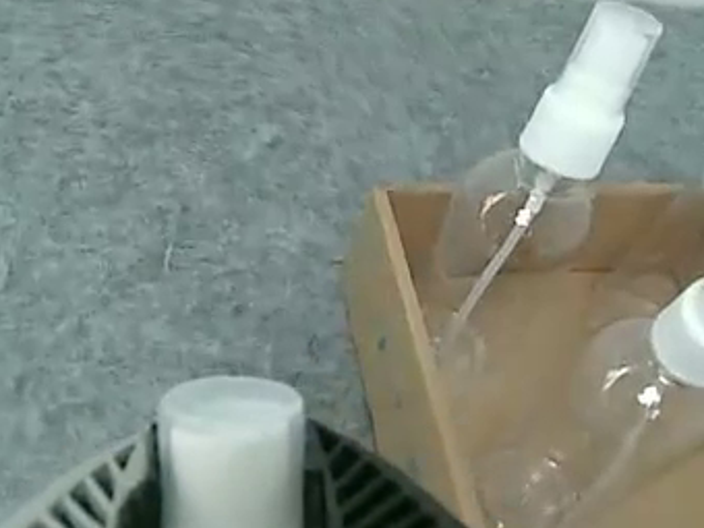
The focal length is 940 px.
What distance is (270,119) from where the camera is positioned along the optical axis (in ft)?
1.475

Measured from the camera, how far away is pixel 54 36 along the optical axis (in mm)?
442

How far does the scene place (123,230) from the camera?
15.46 inches

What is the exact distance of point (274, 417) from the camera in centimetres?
12.2

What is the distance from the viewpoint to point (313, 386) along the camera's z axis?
38.6 cm

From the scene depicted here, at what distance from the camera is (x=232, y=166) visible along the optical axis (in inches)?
16.81

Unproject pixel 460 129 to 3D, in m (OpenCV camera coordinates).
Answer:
(0.054, -0.067, 0.479)

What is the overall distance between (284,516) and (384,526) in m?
0.021

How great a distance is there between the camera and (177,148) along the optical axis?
16.75 inches

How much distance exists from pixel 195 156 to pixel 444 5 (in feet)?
0.589

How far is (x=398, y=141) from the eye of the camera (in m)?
0.461

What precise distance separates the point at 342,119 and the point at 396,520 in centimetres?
36.7

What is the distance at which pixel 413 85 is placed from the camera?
1.592 ft

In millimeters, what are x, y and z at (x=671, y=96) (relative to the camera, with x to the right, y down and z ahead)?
(172, -90, 531)

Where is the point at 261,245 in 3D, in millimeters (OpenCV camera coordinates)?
(-39, -8, 407)

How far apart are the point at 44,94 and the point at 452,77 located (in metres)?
0.205

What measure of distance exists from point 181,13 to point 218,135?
3.08 inches
